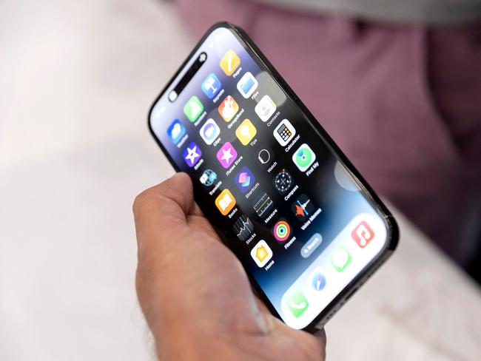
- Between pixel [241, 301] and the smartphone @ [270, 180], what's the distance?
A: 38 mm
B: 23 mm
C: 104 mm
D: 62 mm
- D: 62 mm
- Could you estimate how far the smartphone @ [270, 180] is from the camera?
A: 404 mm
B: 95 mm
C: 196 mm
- A: 404 mm
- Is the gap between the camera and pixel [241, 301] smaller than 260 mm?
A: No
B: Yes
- A: No
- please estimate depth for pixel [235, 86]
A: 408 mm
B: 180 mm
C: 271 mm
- A: 408 mm
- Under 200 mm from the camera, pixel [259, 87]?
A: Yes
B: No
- B: No
